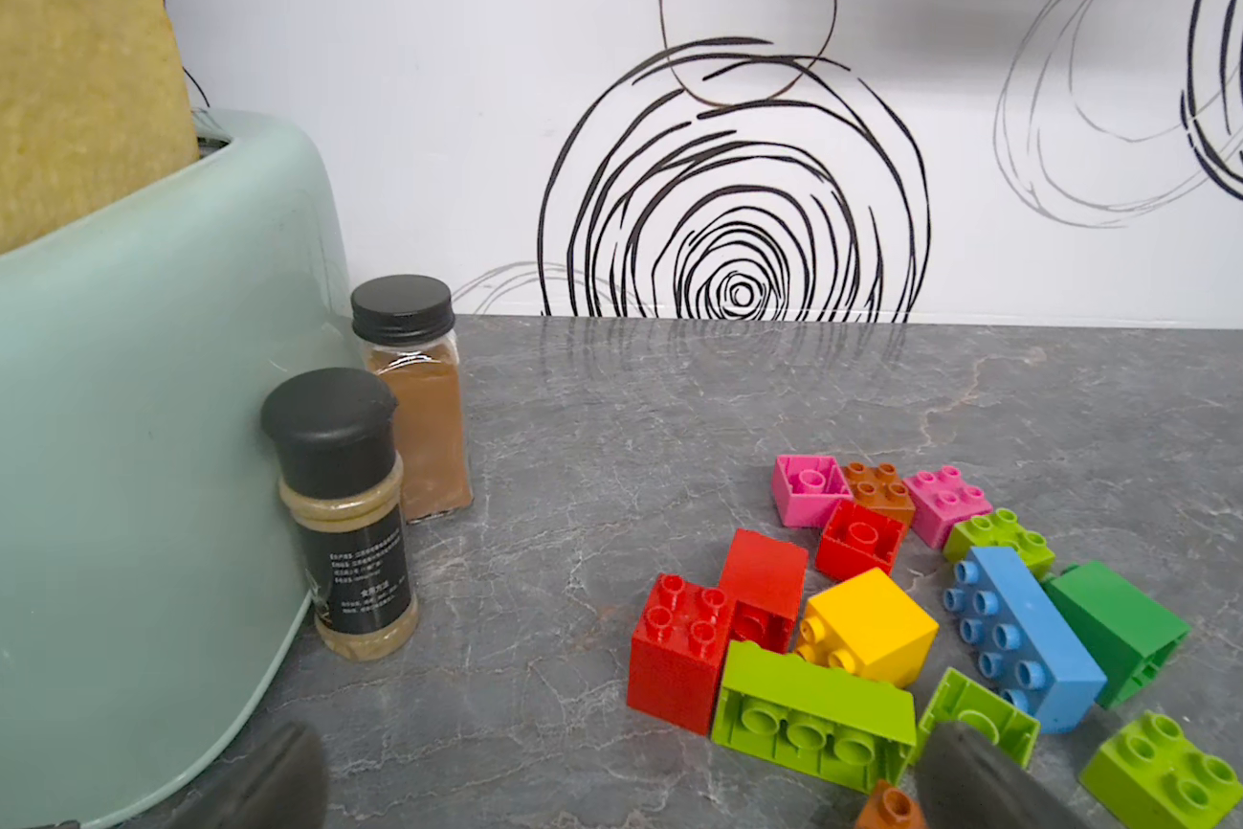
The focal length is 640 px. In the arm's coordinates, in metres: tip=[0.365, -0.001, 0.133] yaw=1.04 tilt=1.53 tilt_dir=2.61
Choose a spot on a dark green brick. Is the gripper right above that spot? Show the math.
Dark green brick: at (1117, 626)
Going straight down, the gripper lands: below the image
Offset right in the image: about 0.199 m
Offset up in the image: about 0.121 m
Image right, in the arm's axes = (cos(yaw), sin(yaw)) = (cos(1.04), sin(1.04)) = (0.506, 0.862)
Image up, in the arm's axes = (-sin(yaw), cos(yaw)) = (-0.862, 0.506)
Move = offset right * image right + offset up * image up = 0.199 * (0.506, 0.862) + 0.121 * (-0.862, 0.506) = (-0.004, 0.233) m
Target = tip + move = (0.365, -0.001) + (-0.004, 0.233) = (0.361, 0.232) m
Length of the move = sqrt((-0.004)^2 + 0.233^2) = 0.233 m
Lined up (within 0.02 m)? 0.233 >= 0.02, so no
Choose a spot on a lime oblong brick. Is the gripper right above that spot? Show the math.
Lime oblong brick: at (812, 712)
Going straight down, the gripper lands: below the image
Offset right in the image: about 0.069 m
Offset up in the image: about 0.082 m
Image right, in the arm's axes = (cos(yaw), sin(yaw)) = (cos(1.04), sin(1.04)) = (0.506, 0.862)
Image up, in the arm's axes = (-sin(yaw), cos(yaw)) = (-0.862, 0.506)
Move = offset right * image right + offset up * image up = 0.069 * (0.506, 0.862) + 0.082 * (-0.862, 0.506) = (-0.036, 0.101) m
Target = tip + move = (0.365, -0.001) + (-0.036, 0.101) = (0.329, 0.100) m
Length of the move = sqrt((-0.036)^2 + 0.101^2) = 0.107 m
Lined up (within 0.02 m)? 0.107 >= 0.02, so no
